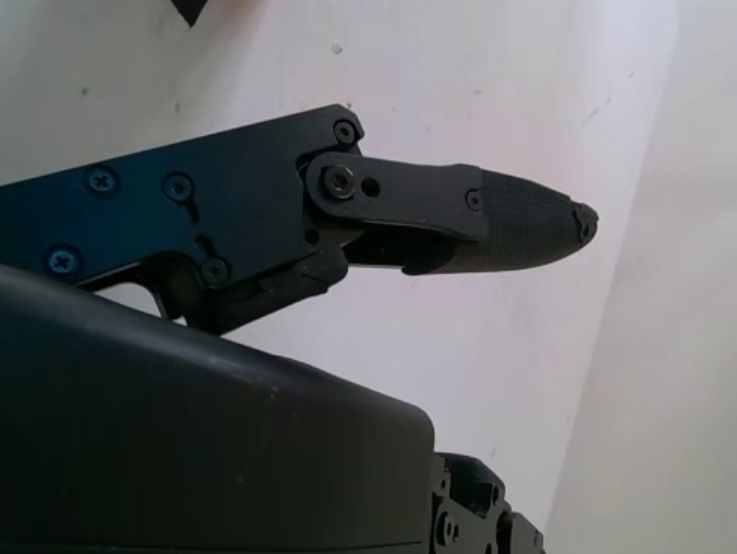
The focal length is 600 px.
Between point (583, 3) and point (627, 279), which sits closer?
point (583, 3)

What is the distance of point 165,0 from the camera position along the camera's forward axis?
0.628ft

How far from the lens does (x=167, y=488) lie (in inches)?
2.42

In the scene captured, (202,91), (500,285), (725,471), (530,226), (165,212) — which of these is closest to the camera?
(165,212)

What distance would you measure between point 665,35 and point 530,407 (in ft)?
1.730

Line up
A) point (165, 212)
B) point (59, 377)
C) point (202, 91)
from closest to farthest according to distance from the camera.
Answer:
point (59, 377), point (165, 212), point (202, 91)

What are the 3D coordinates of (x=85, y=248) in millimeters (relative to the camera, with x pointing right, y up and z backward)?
(-36, 4, -76)

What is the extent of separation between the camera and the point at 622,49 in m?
0.584

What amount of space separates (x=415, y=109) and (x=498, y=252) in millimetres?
219

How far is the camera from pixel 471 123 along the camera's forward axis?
363 mm

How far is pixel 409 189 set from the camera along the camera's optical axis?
0.101 m

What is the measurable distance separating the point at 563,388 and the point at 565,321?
0.064 meters

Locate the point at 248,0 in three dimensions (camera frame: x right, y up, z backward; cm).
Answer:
(-4.4, 10.2, -21.9)

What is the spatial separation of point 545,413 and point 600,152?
25.0cm

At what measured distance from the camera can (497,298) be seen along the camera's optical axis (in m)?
0.414

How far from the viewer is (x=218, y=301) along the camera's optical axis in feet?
0.286

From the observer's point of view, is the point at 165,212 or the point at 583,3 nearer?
the point at 165,212

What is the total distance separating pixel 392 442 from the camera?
9.0cm

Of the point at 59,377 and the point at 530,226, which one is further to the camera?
the point at 530,226

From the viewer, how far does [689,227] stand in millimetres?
753

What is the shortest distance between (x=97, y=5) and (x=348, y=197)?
0.130m

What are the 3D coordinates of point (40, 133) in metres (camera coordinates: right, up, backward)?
(-0.091, 0.040, -0.166)
